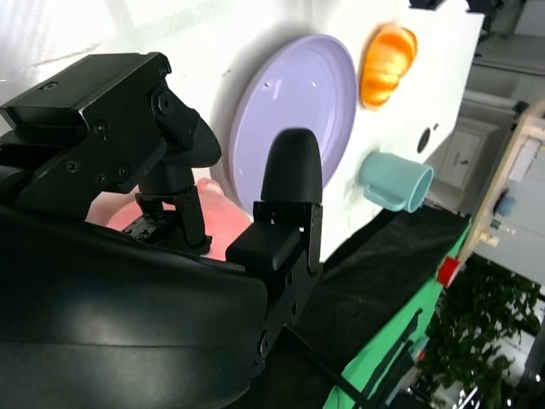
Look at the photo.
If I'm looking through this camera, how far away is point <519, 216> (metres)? Approximately 2.027 metres.
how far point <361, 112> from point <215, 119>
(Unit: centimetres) Approximately 25.8 centimetres.
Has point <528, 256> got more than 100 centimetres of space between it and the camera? Yes.
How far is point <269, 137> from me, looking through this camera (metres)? Approximately 0.339 metres.
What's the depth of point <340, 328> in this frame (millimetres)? Approximately 868 millimetres.
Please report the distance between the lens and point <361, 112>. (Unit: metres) Approximately 0.467 metres.
